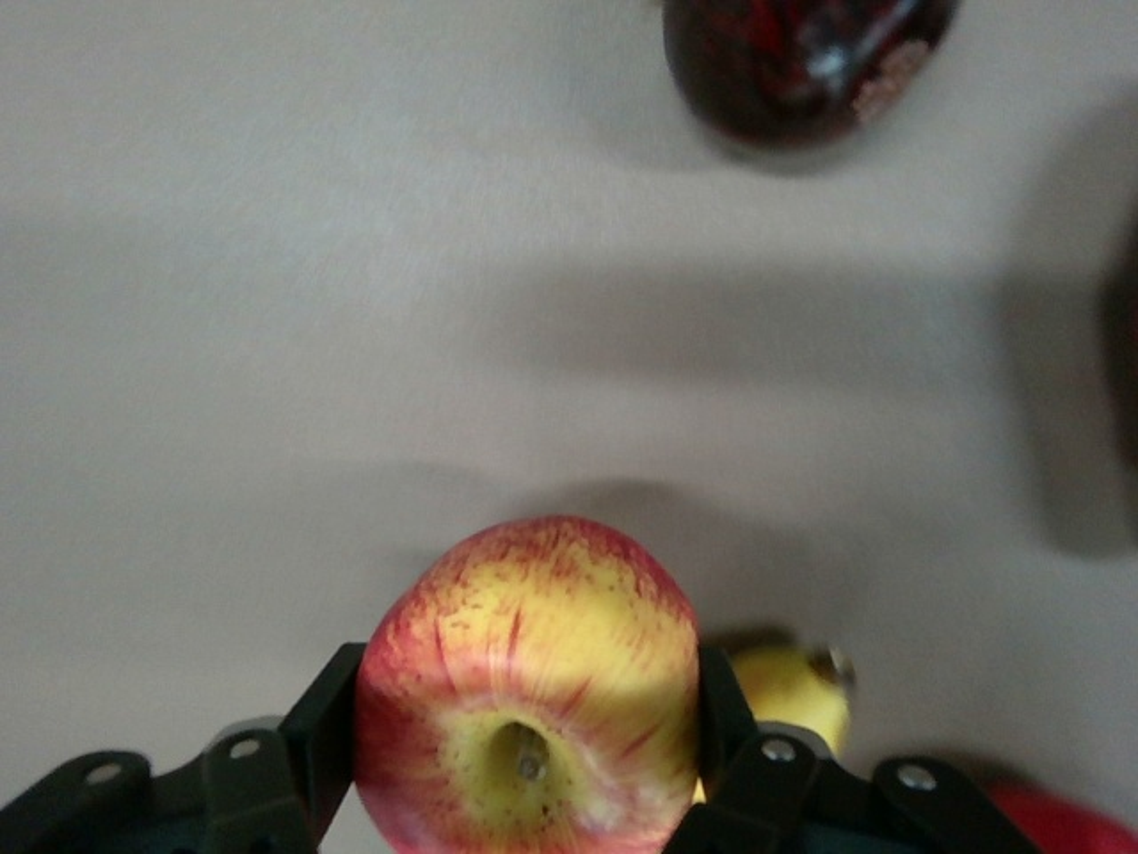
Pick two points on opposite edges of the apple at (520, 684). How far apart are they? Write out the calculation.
Real span ≈ 6.4 cm
Opposite edges: (358, 684), (696, 684)
Apparent span = 696 − 358 = 338 px
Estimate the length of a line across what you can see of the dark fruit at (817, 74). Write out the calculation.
Real span ≈ 4.8 cm
Opposite edges: (673, 74), (913, 74)
Apparent span = 913 − 673 = 240 px
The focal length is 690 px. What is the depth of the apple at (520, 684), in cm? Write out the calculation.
Distance from the camera = focal length × real span ÷ apparent span = 690 × 6.4 ÷ 338 = 13.1 cm
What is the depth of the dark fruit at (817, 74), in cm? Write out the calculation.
Distance from the camera = focal length × real span ÷ apparent span = 690 × 4.8 ÷ 240 = 13.8 cm
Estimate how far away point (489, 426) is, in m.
0.202
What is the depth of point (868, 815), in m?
0.102
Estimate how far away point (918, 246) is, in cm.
18.2
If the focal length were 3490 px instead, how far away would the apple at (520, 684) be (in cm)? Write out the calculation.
Distance from the camera = focal length × real span ÷ apparent span = 3490 × 6.4 ÷ 338 = 66.1 cm
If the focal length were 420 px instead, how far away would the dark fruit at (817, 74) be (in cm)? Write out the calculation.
Distance from the camera = focal length × real span ÷ apparent span = 420 × 4.8 ÷ 240 = 8.4 cm
